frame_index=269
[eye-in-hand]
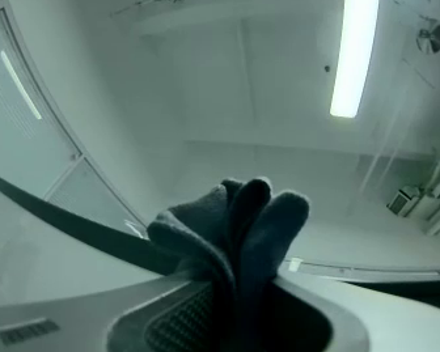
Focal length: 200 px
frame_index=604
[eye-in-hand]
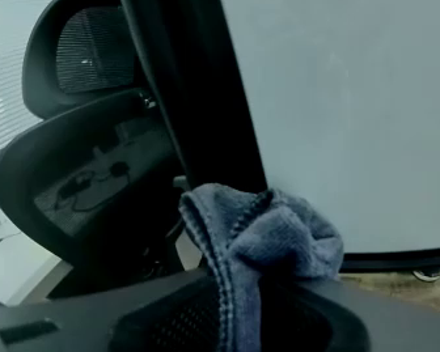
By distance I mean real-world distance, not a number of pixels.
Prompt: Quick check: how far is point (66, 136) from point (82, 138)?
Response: 0.02 meters

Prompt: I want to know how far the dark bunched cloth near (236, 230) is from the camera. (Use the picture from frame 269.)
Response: 0.10 meters

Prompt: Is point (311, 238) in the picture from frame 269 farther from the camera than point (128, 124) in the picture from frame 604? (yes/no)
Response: Yes

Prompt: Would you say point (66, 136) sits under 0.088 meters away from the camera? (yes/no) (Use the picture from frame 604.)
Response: No

